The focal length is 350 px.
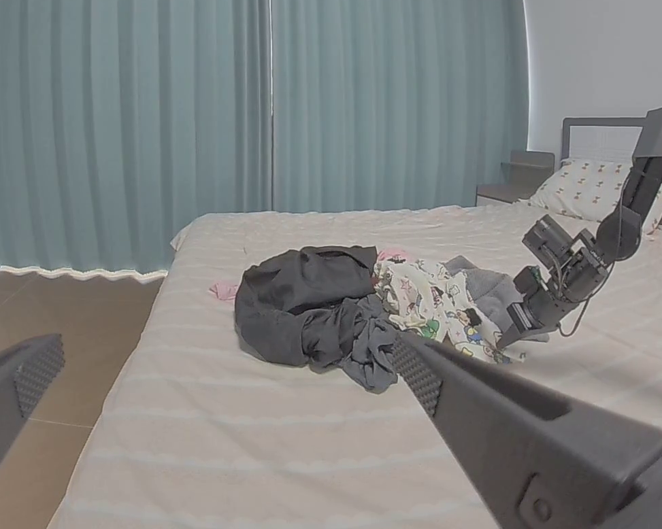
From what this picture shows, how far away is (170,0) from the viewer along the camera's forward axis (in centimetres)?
123.2

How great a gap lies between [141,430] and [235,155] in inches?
57.13

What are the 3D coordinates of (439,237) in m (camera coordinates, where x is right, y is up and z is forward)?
(0.378, 0.082, 1.263)

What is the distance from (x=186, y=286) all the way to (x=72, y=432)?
21.91 inches

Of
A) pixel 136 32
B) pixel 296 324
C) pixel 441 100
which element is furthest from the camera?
pixel 441 100

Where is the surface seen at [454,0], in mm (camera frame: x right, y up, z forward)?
(816, 1431, 1686)

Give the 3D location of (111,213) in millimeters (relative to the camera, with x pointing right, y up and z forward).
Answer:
(-1112, 220, 1563)

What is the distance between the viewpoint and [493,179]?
219.3cm

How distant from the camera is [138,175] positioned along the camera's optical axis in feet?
5.02

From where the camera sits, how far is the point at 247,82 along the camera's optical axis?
4.901ft

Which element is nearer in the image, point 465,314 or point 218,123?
point 465,314

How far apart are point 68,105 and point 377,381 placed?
69.90 inches

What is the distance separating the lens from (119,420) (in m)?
0.40

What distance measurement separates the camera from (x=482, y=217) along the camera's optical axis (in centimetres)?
155.6

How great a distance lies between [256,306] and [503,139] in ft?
6.81

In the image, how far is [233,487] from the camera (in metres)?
0.35

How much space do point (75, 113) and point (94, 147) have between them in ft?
0.67

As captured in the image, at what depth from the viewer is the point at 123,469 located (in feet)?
1.10

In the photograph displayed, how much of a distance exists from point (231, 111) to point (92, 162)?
2.528ft

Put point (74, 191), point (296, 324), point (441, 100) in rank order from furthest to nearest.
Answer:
point (441, 100) → point (74, 191) → point (296, 324)

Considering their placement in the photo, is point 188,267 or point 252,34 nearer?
point 188,267

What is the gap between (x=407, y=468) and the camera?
401mm

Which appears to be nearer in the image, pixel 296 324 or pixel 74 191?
pixel 296 324
